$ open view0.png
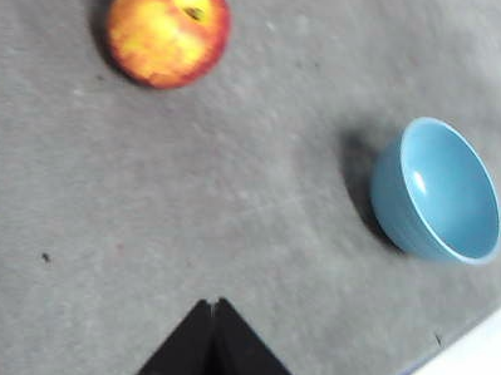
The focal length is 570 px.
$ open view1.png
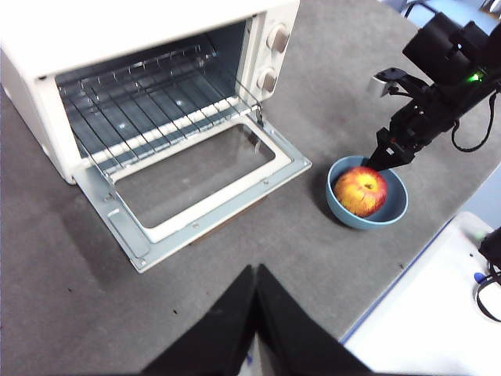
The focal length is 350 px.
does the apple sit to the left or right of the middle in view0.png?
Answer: Left
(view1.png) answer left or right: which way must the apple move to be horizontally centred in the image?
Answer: Left
